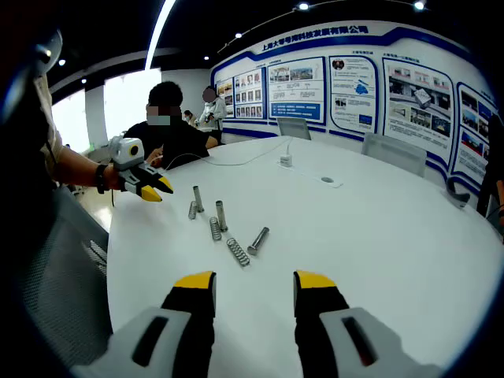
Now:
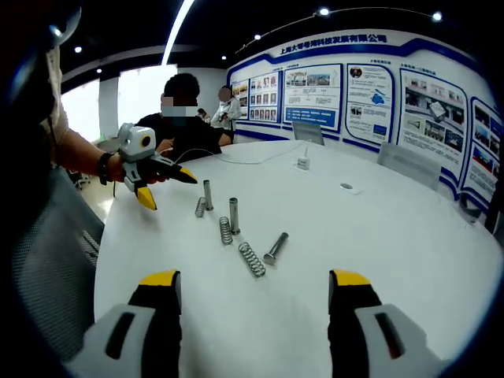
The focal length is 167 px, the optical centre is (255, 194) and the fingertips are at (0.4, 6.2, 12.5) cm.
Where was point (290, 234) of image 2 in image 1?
[271, 228]
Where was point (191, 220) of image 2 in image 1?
[185, 222]
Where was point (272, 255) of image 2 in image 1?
[255, 247]
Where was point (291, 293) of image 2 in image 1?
[272, 278]
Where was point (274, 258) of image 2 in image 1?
[256, 250]
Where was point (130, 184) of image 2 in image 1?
[132, 187]
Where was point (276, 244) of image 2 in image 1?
[258, 237]
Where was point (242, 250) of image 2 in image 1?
[229, 245]
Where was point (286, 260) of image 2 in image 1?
[268, 251]
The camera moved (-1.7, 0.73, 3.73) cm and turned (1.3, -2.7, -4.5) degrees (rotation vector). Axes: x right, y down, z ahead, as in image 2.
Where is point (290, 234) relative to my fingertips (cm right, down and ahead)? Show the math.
In image 1: (271, 228)
Lens distortion: too large to triangulate
Depth by eye: about 25.2 cm
Right of the camera: about 5.6 cm
Down from the camera: about 6.3 cm
Offset = (right, down, depth) - fingertips = (5.6, 6.3, 25.2) - (0.4, 6.2, 12.5) = (5.2, 0.1, 12.7) cm
Is that point where the fingertips would close? no
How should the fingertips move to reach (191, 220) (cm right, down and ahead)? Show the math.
In image 1: (185, 222)
Lens distortion: small
Corrected for the turn = (185, 222) rotated by (-1.3, 2.7, 4.5) degrees = (192, 220)
Parallax in x = 192 - 191 = 1 px, too small to triangulate
Depth by eye: about 27.3 cm
Right of the camera: about -11.1 cm
Down from the camera: about 4.7 cm
Offset = (right, down, depth) - fingertips = (-11.1, 4.7, 27.3) - (0.4, 6.2, 12.5) = (-11.5, -1.5, 14.8) cm
Is that point where the fingertips would close? no
